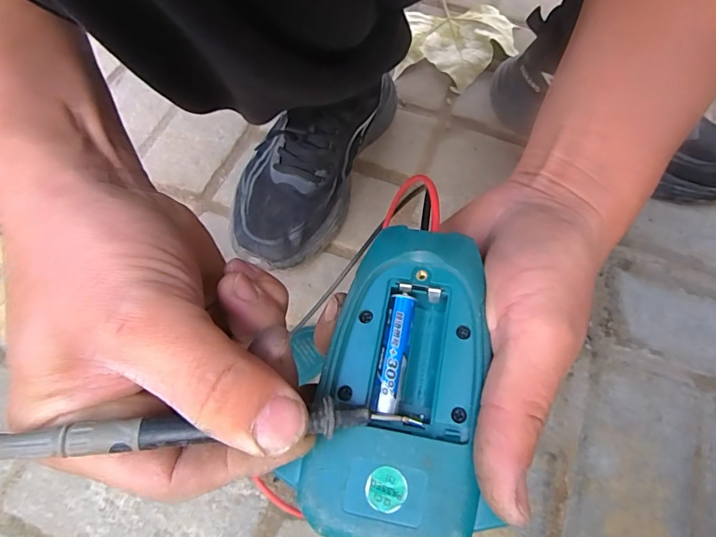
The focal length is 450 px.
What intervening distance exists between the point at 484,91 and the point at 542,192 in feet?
1.281

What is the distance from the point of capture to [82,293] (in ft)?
0.429

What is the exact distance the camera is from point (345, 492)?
147mm

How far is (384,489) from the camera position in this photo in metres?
0.145

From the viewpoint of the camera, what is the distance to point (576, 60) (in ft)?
0.643

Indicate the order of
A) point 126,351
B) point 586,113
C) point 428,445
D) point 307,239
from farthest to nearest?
point 307,239 > point 586,113 > point 428,445 > point 126,351

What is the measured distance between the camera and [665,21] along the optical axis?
174 millimetres

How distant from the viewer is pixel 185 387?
126 mm

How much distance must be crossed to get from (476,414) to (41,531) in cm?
37.3

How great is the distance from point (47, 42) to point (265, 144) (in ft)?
0.808

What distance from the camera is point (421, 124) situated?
0.509m

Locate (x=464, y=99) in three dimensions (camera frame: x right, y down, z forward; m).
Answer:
(0.129, -0.204, 0.523)

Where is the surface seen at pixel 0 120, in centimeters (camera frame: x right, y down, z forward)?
(-11.9, -5.0, 15.8)

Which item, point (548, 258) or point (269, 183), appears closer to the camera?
point (548, 258)

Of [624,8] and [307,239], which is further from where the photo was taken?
[307,239]

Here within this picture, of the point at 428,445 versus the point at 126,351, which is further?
the point at 428,445

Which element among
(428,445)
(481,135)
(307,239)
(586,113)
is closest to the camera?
(428,445)

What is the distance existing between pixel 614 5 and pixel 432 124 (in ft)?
1.072

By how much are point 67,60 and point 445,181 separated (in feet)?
1.151

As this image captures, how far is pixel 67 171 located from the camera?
0.152 meters

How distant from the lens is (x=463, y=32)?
570 millimetres

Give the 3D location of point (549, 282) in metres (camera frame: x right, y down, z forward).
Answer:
(0.065, 0.004, 0.146)
